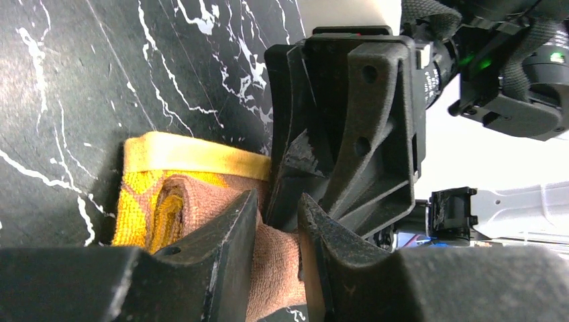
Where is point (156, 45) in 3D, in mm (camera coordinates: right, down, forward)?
(-60, -58, 141)

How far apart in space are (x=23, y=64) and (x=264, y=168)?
12.4 cm

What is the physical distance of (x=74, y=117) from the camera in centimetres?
11.1

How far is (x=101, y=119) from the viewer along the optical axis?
0.389 feet

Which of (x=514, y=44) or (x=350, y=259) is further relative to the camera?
(x=514, y=44)

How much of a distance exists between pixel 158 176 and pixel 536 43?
0.220 metres

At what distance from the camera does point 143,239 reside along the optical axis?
0.393ft

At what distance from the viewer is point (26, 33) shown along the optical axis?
0.324 ft

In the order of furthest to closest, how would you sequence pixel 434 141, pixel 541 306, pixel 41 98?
1. pixel 434 141
2. pixel 41 98
3. pixel 541 306

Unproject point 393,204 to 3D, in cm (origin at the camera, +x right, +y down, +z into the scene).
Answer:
(6.8, 2.4, 17.3)

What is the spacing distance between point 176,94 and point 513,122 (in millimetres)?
218

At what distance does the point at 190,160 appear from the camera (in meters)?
0.140

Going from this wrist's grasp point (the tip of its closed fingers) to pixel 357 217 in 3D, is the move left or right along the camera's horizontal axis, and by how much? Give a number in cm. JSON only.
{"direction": "right", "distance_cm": 4.7}

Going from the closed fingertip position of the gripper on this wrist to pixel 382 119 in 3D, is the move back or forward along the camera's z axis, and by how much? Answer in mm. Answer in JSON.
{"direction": "back", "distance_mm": 22}

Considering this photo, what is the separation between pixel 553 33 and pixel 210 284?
22.0 centimetres

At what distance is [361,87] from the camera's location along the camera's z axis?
12.7 cm

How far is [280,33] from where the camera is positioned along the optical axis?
0.237m

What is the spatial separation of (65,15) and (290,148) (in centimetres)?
11.7

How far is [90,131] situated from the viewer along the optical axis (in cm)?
11.5

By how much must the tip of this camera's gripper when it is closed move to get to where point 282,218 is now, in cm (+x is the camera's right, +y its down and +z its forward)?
(0.4, 1.5, 3.3)

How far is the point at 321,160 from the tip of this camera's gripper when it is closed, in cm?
5.4

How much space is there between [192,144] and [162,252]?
72 millimetres

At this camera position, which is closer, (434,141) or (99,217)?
(99,217)

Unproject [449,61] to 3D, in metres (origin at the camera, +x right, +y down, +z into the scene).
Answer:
(0.108, -0.065, 0.182)

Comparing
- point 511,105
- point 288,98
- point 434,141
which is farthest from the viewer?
point 434,141

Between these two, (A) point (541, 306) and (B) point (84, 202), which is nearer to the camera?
(A) point (541, 306)

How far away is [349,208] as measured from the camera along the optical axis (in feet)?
0.513
